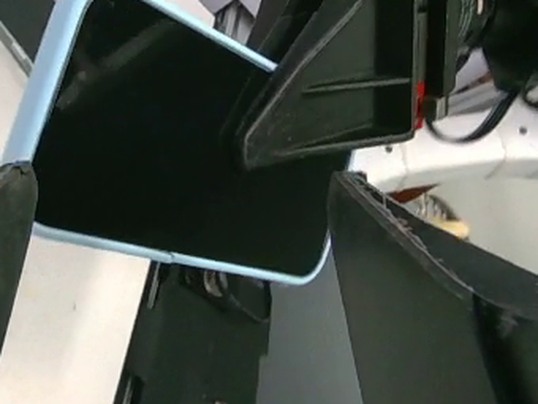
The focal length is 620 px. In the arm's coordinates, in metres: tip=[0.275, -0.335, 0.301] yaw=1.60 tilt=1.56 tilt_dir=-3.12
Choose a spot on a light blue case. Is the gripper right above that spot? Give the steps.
Light blue case: pixel (67, 16)
Going straight down, the gripper lands at: (71, 236)
Gap right in the image ≈ -0.032 m
Gap up in the image ≈ 0.042 m
Image right, in the arm's axes = (cos(yaw), sin(yaw)) = (cos(1.60), sin(1.60)) = (-0.029, 1.000)
Image up, in the arm's axes = (-sin(yaw), cos(yaw)) = (-1.000, -0.029)
Move = gap right × image right + gap up × image up = -0.032 × (-0.029, 1.000) + 0.042 × (-1.000, -0.029) = (-0.041, -0.033) m
Goal = tip + move = (0.275, -0.335) + (-0.041, -0.033) = (0.234, -0.368) m
Distance to move = √((-0.041)² + (-0.033)²) = 0.053 m
Lined up (within 0.02 m)? 0.053 ≥ 0.02, so no
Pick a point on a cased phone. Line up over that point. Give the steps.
Cased phone: pixel (124, 127)
Going straight down, the gripper lands at: (71, 236)
Gap right in the image ≈ 0.001 m
Gap up in the image ≈ 0.030 m
Image right, in the arm's axes = (cos(yaw), sin(yaw)) = (cos(1.60), sin(1.60)) = (-0.029, 1.000)
Image up, in the arm's axes = (-sin(yaw), cos(yaw)) = (-1.000, -0.029)
Move = gap right × image right + gap up × image up = 0.001 × (-0.029, 1.000) + 0.030 × (-1.000, -0.029) = (-0.030, 0.000) m
Goal = tip + move = (0.275, -0.335) + (-0.030, 0.000) = (0.245, -0.335) m
Distance to move = √((-0.030)² + 0.000²) = 0.030 m
Lined up to begin with (within 0.02 m)? 0.030 ≥ 0.02, so no
